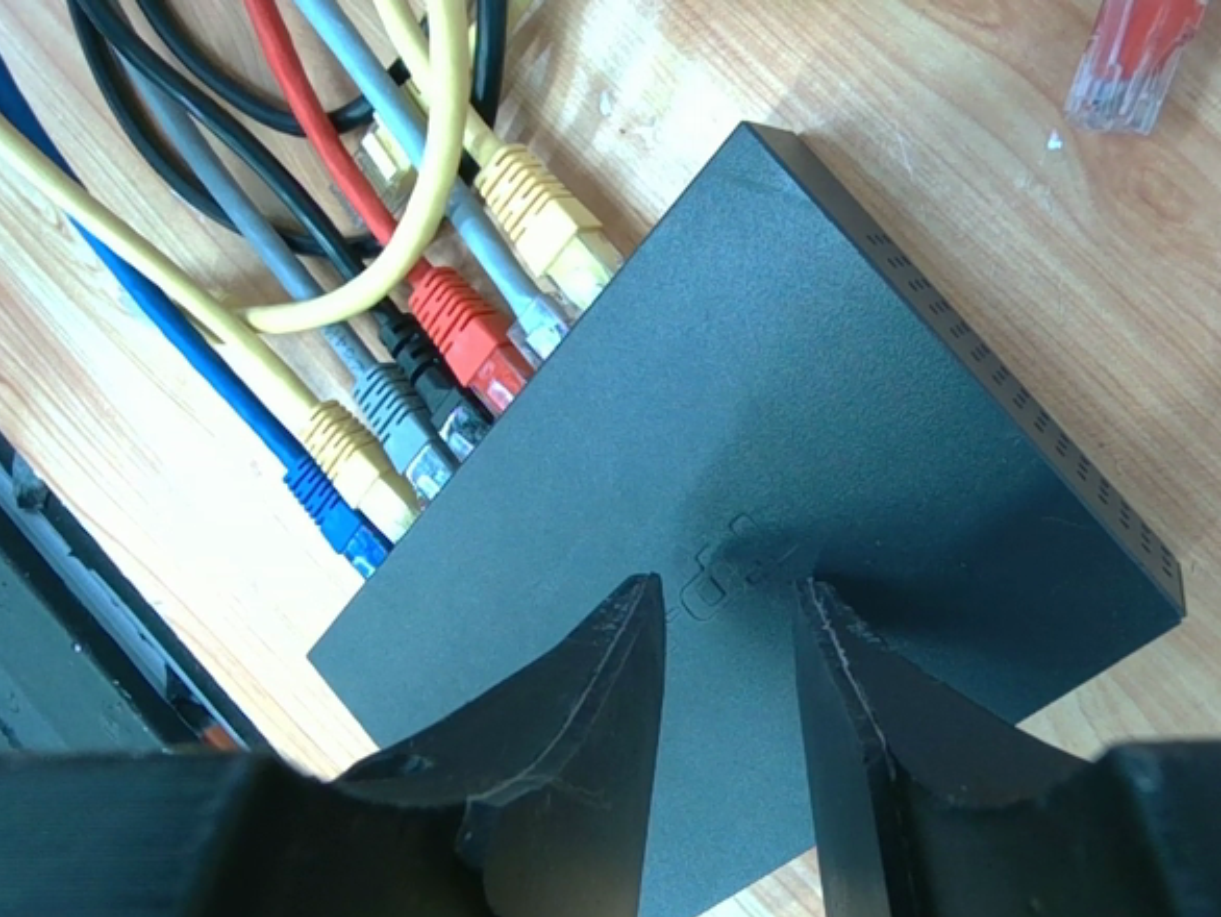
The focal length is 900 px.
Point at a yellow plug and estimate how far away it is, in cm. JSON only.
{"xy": [346, 449], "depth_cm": 19.5}
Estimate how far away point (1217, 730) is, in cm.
15.6
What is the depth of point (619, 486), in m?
0.160
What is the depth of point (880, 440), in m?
0.139
